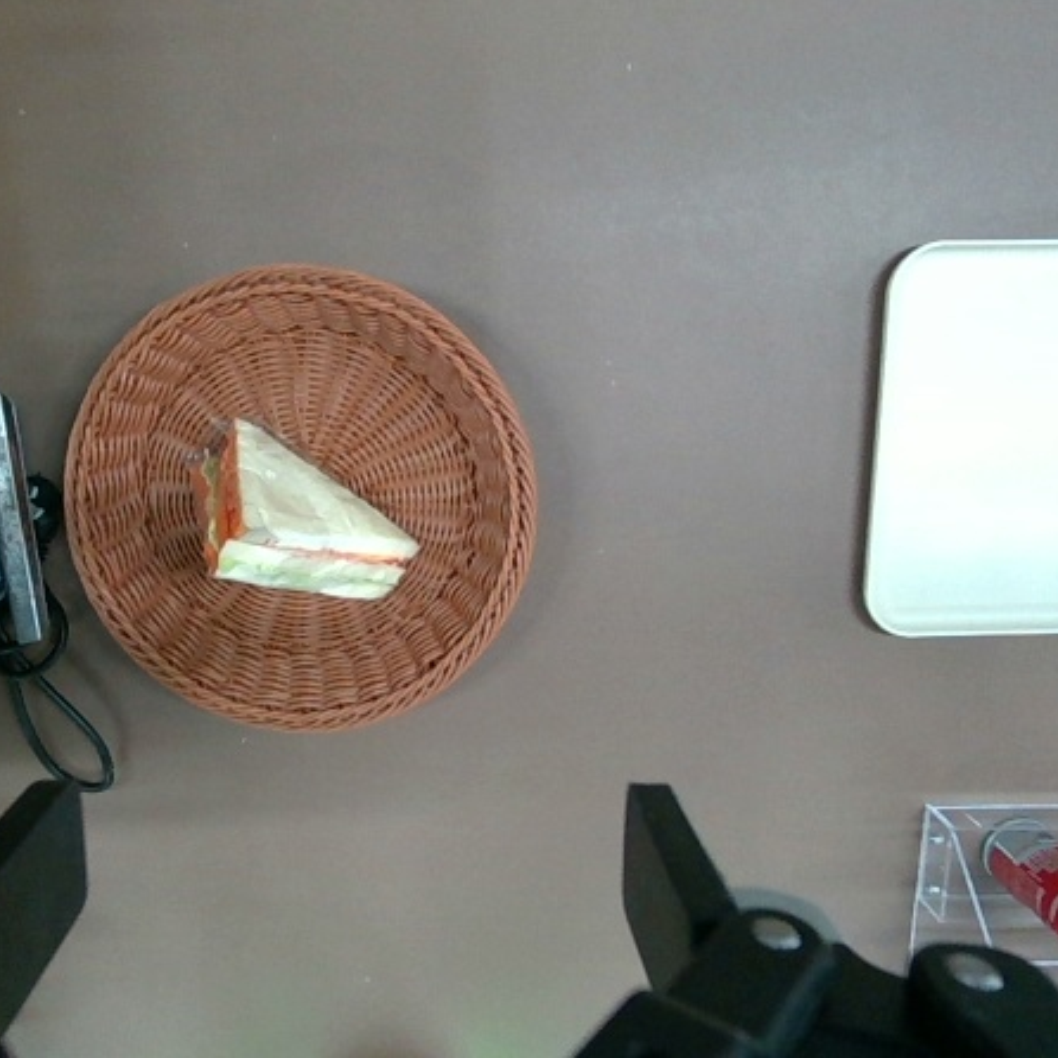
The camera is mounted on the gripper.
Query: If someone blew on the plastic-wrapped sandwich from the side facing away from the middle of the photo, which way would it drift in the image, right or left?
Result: right
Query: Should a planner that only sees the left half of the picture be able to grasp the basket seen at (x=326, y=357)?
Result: yes
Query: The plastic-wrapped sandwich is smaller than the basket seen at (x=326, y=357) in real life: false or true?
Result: true
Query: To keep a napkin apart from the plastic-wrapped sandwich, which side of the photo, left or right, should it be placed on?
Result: right
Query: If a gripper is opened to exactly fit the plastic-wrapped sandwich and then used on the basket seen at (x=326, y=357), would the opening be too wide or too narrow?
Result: too narrow
